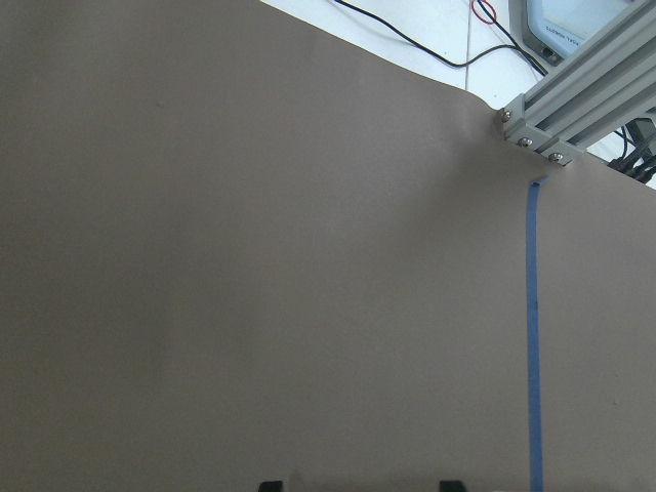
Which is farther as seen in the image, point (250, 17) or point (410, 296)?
point (250, 17)

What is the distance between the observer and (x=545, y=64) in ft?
2.114

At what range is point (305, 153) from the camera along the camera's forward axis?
31.1cm

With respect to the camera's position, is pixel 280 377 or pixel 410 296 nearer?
pixel 280 377

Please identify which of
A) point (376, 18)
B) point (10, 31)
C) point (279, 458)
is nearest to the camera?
point (279, 458)

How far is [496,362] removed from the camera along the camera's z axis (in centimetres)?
31.1

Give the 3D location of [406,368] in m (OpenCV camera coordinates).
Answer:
(0.046, 0.071, 0.284)

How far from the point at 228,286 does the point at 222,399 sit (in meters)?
0.059

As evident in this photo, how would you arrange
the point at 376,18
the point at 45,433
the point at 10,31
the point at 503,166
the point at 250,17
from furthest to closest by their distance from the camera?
the point at 376,18, the point at 503,166, the point at 250,17, the point at 10,31, the point at 45,433

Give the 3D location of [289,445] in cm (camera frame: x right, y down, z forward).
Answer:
(-2.0, 10.0, 24.2)

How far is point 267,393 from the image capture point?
9.74 inches

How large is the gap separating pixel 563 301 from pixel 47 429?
1.093ft

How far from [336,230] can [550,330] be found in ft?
0.568

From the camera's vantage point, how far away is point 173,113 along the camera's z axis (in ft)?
0.933

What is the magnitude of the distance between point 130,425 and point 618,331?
1.139 ft

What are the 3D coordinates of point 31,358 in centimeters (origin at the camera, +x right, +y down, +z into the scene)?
(-13.3, 4.9, 21.3)

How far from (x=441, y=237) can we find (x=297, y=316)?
12.2cm

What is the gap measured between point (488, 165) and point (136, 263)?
0.881 feet

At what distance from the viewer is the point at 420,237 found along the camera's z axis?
0.323 m

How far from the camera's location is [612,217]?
41.3cm

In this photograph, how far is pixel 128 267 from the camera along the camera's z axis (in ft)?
0.798

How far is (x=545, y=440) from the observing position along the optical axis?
0.304 metres

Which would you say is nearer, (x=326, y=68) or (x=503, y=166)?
(x=326, y=68)
